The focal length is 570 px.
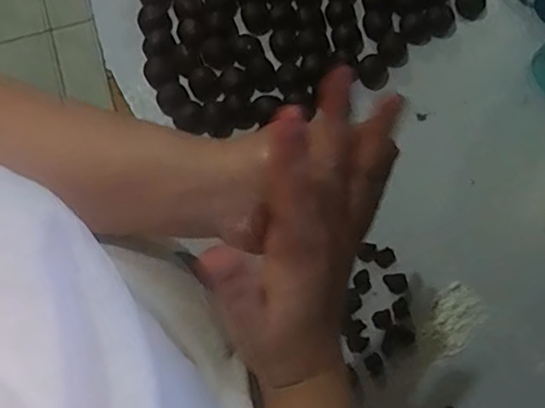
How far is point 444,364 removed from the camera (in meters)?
0.64

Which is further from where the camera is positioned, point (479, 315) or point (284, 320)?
point (479, 315)

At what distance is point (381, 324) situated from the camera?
25.25 inches

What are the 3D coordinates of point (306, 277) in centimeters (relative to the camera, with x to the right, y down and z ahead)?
(1.8, 4.0, 31.0)

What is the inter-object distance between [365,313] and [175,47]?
0.40 metres

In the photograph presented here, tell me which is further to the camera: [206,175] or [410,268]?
[410,268]

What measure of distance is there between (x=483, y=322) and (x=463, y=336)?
0.03 m

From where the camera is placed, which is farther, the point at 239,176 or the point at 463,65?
the point at 463,65

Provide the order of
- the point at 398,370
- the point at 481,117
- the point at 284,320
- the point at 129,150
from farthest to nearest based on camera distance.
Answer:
1. the point at 481,117
2. the point at 398,370
3. the point at 129,150
4. the point at 284,320

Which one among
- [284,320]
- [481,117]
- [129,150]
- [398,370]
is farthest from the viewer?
[481,117]

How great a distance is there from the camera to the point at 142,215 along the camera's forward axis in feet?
1.10

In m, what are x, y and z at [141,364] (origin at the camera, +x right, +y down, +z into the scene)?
(-0.054, 0.066, 0.238)

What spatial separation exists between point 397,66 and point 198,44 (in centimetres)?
25.4

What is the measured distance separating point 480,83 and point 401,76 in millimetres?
98

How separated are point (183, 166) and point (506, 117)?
1.657 ft

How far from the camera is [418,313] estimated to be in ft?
2.13

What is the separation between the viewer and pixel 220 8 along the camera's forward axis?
2.377 feet

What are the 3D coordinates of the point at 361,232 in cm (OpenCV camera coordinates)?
(5.4, 1.7, 34.3)

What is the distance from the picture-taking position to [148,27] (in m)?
0.72

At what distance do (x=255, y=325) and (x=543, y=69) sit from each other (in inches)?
21.68

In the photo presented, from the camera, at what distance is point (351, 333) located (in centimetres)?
64.6

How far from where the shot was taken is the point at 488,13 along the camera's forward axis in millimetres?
704

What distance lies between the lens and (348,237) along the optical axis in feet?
1.09
